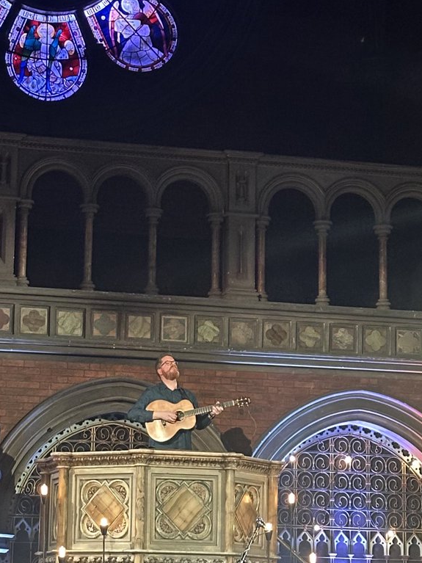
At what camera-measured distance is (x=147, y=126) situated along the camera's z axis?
2237cm

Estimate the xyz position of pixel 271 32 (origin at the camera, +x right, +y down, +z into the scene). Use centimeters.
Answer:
(86, -356, 2321)

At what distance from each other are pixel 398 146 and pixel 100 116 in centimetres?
421

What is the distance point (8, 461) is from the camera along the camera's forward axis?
18.4m

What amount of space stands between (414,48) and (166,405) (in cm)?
1031

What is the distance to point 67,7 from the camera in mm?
22630

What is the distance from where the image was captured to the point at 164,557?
1327 centimetres

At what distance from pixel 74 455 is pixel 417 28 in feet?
37.7

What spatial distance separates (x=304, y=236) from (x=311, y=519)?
4069 millimetres

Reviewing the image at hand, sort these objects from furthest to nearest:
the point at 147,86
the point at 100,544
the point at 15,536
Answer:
the point at 147,86, the point at 15,536, the point at 100,544

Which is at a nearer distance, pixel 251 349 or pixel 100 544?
pixel 100 544

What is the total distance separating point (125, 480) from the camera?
13.5 m

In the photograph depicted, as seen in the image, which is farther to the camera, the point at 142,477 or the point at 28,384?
the point at 28,384

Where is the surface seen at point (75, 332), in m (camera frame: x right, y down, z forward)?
(-1.57, 0.60, 18.86)

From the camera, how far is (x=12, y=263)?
18802 mm

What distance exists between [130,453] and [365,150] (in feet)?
34.5

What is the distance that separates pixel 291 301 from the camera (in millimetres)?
21244

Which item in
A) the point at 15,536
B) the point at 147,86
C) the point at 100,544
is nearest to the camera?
the point at 100,544

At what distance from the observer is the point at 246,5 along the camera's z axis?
75.9 feet

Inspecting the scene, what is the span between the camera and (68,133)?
22.0 metres

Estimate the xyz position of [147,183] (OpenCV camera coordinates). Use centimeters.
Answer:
(-77, -118, 1946)

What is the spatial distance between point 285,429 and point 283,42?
6.51m
